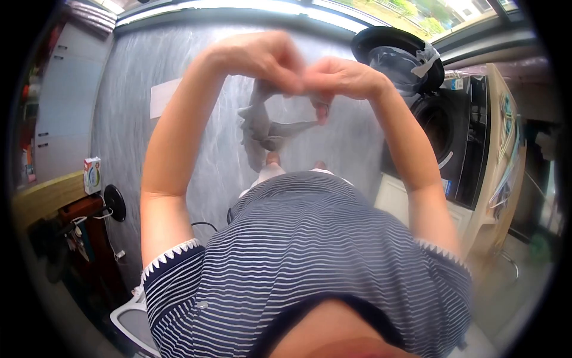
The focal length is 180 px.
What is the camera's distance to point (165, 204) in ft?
0.677

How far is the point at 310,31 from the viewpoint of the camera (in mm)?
1015

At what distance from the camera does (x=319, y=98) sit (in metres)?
0.223

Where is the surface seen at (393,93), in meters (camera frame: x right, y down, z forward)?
(0.146, -0.111, 0.210)

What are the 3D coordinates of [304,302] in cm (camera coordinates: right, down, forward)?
(1.3, 11.1, 12.8)

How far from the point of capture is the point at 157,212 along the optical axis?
7.66 inches

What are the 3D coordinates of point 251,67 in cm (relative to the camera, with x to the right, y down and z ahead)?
(-3.8, -10.7, 16.2)

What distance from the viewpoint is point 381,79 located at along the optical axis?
0.662ft

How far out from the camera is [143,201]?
0.621ft

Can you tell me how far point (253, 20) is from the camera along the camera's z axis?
0.954 metres

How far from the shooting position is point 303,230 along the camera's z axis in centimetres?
20.2

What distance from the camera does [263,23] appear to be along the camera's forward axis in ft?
3.183
